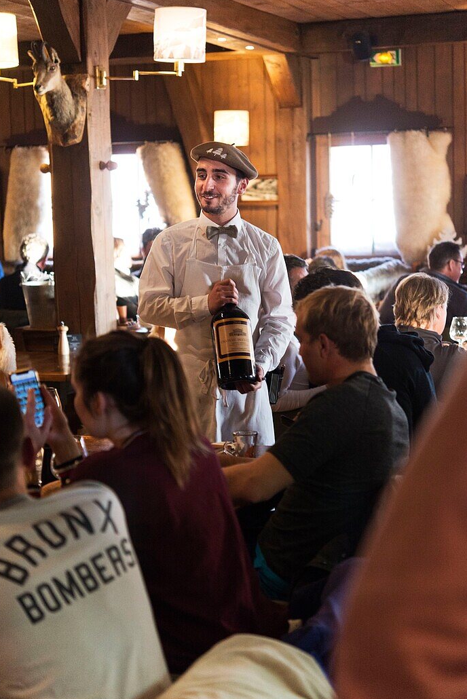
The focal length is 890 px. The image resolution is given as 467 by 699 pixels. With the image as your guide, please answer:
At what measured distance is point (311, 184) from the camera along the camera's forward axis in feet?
30.5

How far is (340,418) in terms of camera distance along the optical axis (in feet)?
6.92

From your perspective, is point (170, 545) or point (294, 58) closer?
point (170, 545)

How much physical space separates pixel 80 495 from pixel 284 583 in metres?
0.96

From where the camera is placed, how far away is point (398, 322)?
3927 mm

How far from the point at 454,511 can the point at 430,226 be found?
28.9 feet

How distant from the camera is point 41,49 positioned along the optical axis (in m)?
4.66

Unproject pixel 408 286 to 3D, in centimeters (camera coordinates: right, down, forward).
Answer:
(76, -28, 386)

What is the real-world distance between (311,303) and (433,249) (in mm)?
3631

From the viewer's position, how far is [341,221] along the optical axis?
9359mm

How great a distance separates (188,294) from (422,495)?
3.09 meters

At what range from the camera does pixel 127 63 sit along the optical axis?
30.3 feet

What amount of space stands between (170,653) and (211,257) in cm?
195

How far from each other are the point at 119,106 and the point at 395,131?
3061 millimetres

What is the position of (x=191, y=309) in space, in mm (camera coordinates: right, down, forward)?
(-157, -149, 3290)

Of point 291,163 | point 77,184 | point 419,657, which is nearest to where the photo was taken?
point 419,657

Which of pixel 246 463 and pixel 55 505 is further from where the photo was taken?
pixel 246 463

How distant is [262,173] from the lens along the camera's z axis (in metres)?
9.21

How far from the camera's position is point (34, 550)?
4.38ft

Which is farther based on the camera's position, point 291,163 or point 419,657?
point 291,163

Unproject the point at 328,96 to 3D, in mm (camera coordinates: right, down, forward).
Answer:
(978, -2601, 9153)

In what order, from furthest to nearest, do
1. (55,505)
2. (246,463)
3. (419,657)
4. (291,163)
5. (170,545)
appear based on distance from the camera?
(291,163) → (246,463) → (170,545) → (55,505) → (419,657)

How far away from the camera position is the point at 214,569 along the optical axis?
1777 mm
